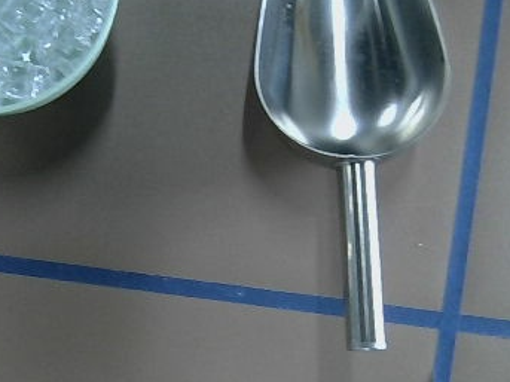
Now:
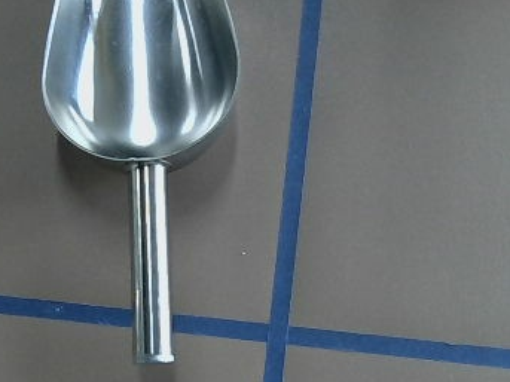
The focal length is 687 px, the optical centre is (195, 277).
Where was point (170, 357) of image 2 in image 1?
[384, 345]
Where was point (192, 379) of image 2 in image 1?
[367, 362]
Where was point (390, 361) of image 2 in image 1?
out of view
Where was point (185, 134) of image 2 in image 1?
[382, 131]
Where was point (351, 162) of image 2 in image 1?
out of view
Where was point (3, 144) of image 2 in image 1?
[189, 132]
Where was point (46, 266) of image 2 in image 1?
[230, 252]
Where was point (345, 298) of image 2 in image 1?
out of view
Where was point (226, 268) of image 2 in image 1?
[403, 258]
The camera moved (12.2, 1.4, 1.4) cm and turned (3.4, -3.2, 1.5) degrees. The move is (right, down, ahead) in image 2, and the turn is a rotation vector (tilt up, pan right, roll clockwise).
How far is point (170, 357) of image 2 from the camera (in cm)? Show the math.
In image 1: (384, 345)
Lens distortion: small
Without the rotation = (384, 345) rotated by (-3.4, 3.2, -1.5) degrees = (430, 382)
Disparity in x = 430 − 170 = 260 px
Pixels from centre = 430 − 195 = 235 px
Depth = (focal length × move right − pixels from centre × move ahead) / disparity = (687 × 12.2 − 235 × 1.4) / 260 = (8381.4 − 329) / 260 = 8052.4 / 260 = 31.0 cm
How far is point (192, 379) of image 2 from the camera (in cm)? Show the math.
In image 1: (367, 362)
Lens distortion: small
Without the rotation = (367, 362) rotated by (-3.4, 3.2, -1.5) degrees = (413, 400)
Disparity in x = 413 − 192 = 221 px
Pixels from centre = 413 − 195 = 218 px
Depth = (focal length × move right − pixels from centre × move ahead) / disparity = (687 × 12.2 − 218 × 1.4) / 221 = (8381.4 − 305.2) / 221 = 8076.2 / 221 = 36.5 cm
